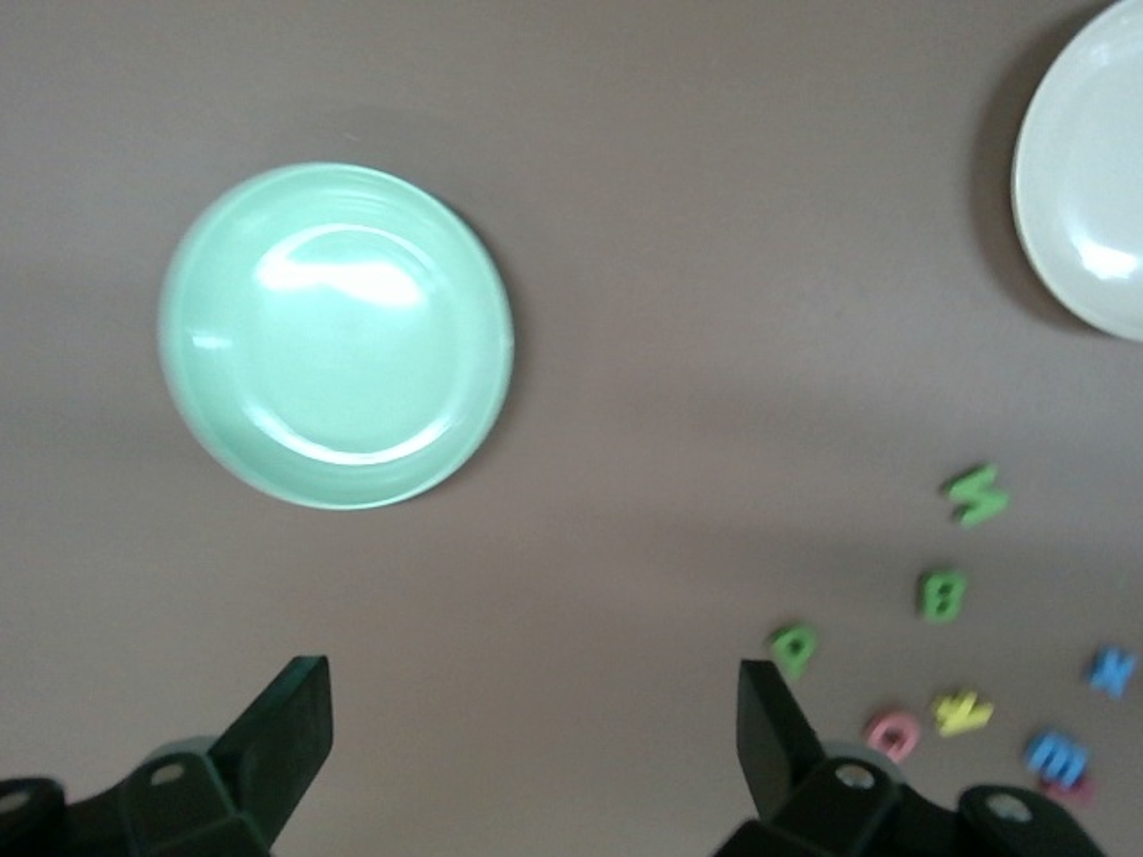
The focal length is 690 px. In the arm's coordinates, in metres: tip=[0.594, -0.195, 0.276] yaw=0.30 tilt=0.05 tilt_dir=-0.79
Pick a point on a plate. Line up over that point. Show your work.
Plate: pixel (334, 320)
Spot straight below the gripper: (551, 476)
Error right in the image ≈ -0.128 m
Error up in the image ≈ 0.100 m
Image right, in the arm's axes = (cos(yaw), sin(yaw)) = (cos(0.30), sin(0.30)) = (0.955, 0.296)
Image up, in the arm's axes = (-sin(yaw), cos(yaw)) = (-0.296, 0.955)
Move = error right × image right + error up × image up = -0.128 × (0.955, 0.296) + 0.100 × (-0.296, 0.955) = (-0.152, 0.058) m
Goal = tip + move = (0.594, -0.195) + (-0.152, 0.058) = (0.442, -0.137) m
Length of the move = √((-0.152)² + 0.058²) = 0.163 m
Lined up before the move (within 0.02 m)? 0.163 ≥ 0.02, so no
